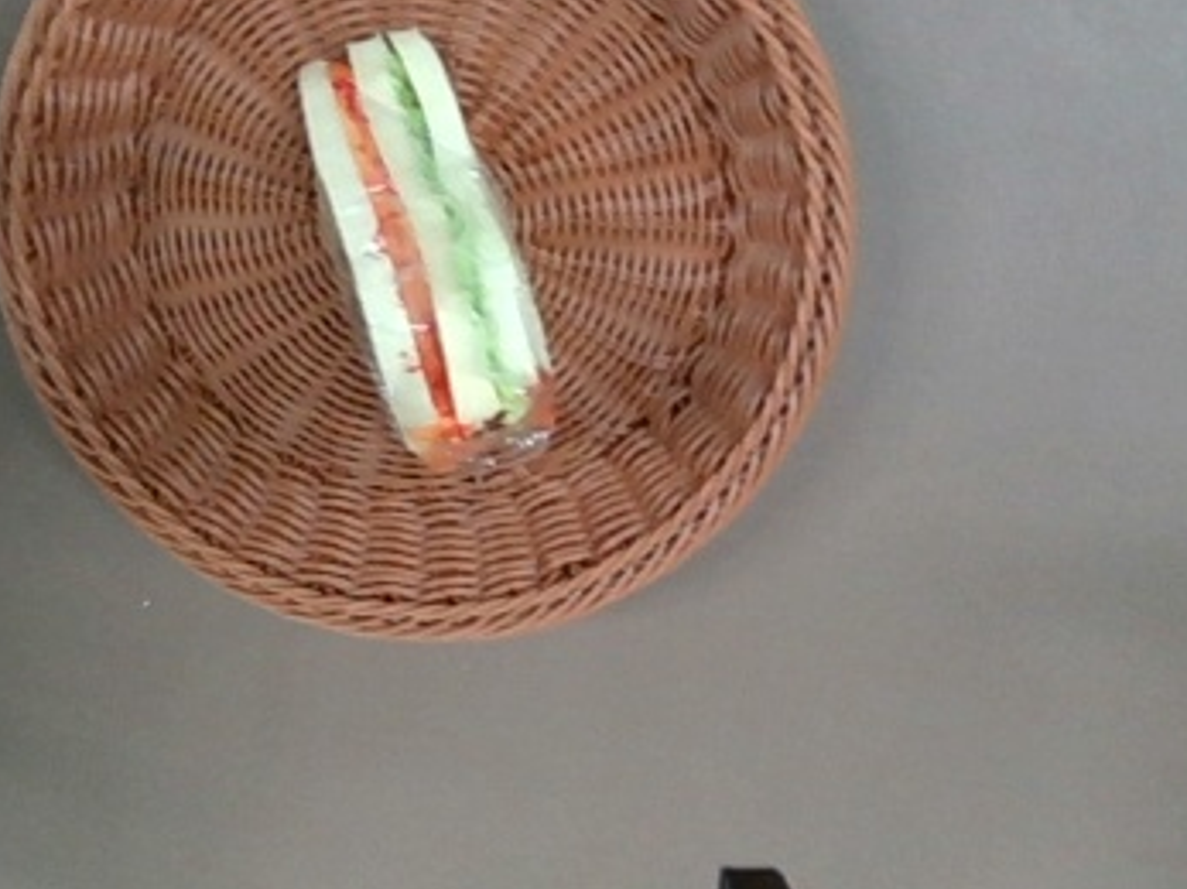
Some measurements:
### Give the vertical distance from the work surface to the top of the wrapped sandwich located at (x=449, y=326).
126 mm

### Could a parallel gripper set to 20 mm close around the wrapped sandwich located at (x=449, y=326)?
no

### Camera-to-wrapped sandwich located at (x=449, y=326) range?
393 mm

